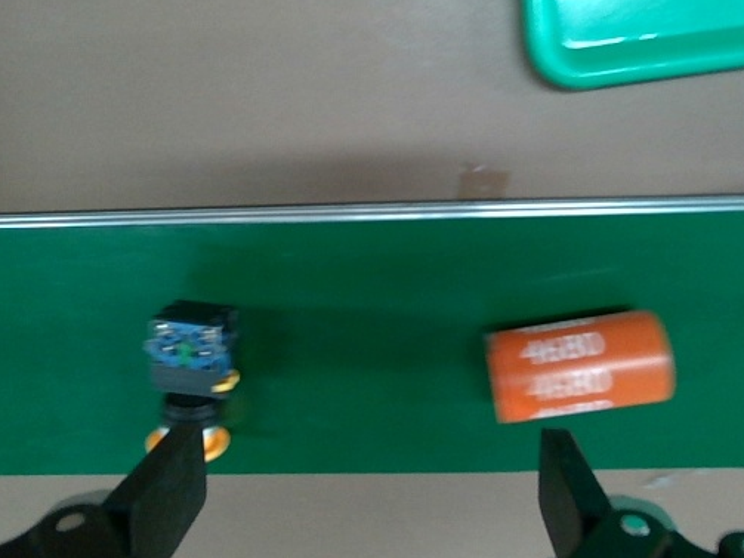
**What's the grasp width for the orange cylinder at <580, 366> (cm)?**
About 4.4 centimetres

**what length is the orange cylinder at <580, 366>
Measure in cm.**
About 8.8 centimetres

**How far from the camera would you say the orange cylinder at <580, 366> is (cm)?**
About 27.1 centimetres

